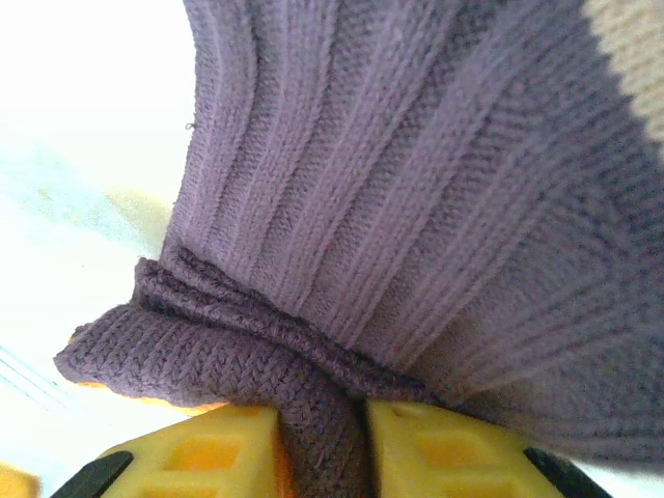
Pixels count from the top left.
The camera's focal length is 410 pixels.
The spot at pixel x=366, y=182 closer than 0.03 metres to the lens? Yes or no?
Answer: No.
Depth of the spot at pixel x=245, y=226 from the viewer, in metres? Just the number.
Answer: 0.082
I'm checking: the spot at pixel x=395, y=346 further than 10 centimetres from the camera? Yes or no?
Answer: No.
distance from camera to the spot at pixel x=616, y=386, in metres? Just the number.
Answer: 0.057
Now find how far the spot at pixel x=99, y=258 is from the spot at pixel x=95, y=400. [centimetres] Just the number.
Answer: 12.4
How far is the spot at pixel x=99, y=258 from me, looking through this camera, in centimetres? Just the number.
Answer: 12.7
